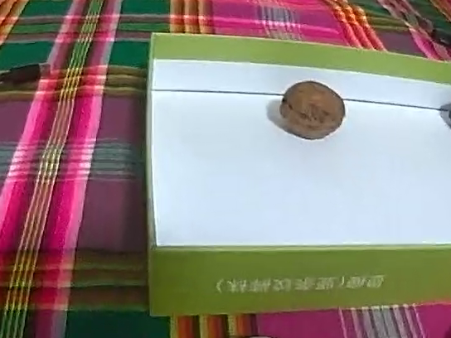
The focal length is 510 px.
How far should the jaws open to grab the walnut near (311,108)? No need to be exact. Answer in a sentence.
The width across the walnut near (311,108) works out to 0.03 m.
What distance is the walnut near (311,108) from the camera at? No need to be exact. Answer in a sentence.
The walnut near (311,108) has a depth from the camera of 0.24 m.
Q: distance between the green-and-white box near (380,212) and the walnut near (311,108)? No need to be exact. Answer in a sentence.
A string stretched from the green-and-white box near (380,212) to the walnut near (311,108) would measure 0.06 m.
